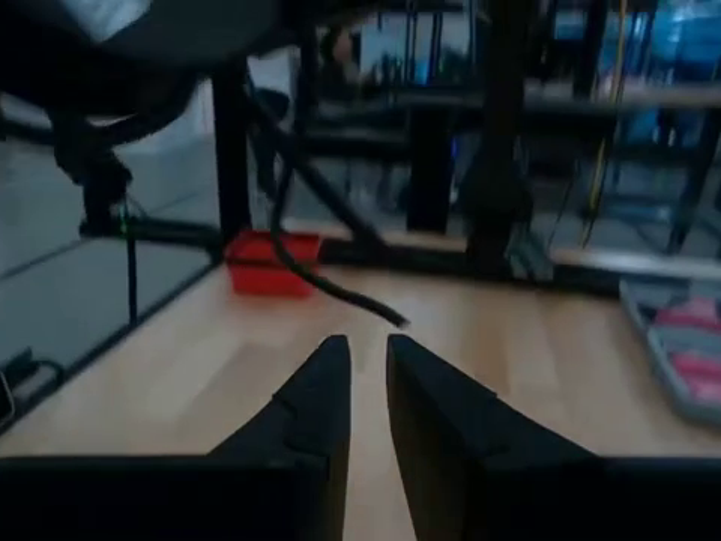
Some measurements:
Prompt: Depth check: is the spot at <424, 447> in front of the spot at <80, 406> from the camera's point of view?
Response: yes

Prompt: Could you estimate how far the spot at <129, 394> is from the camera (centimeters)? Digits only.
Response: 40.0

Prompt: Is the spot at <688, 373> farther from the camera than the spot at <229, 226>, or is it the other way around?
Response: spot at <229, 226>

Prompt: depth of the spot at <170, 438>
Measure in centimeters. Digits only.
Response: 35.6

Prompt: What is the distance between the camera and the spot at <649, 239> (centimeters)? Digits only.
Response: 292.3

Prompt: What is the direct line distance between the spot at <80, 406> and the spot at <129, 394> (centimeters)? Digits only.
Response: 3.8

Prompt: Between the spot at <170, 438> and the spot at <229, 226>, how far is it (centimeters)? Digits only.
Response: 40.1

